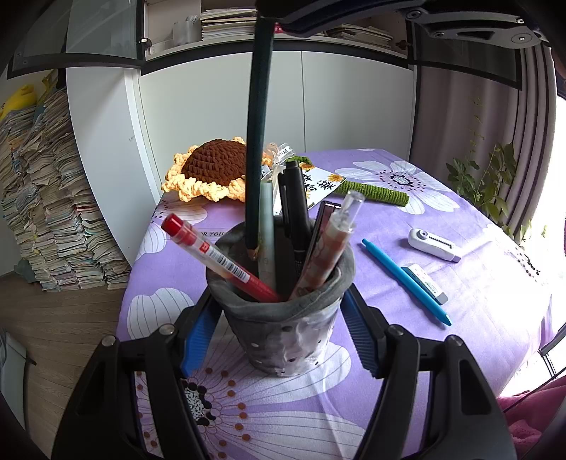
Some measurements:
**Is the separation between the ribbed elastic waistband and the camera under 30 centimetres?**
ribbed elastic waistband not found

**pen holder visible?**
yes

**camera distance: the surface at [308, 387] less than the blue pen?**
yes

